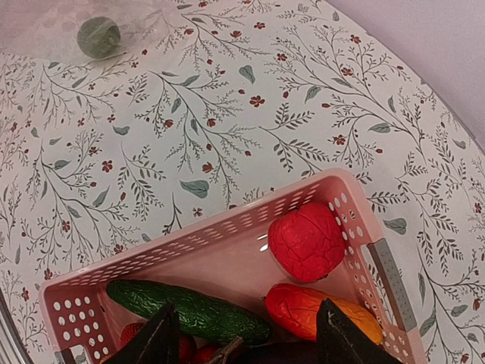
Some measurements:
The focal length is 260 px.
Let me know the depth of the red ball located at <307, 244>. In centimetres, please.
Maybe 19.1 centimetres.
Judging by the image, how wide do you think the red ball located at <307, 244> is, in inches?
Approximately 2.3 inches.
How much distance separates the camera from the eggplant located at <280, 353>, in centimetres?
Roughly 17.8 centimetres from the viewpoint.
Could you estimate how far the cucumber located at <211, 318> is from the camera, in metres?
The camera is 0.199 metres from the cucumber located at <211, 318>.
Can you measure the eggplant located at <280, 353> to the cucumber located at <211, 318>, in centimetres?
Just about 6.6 centimetres.
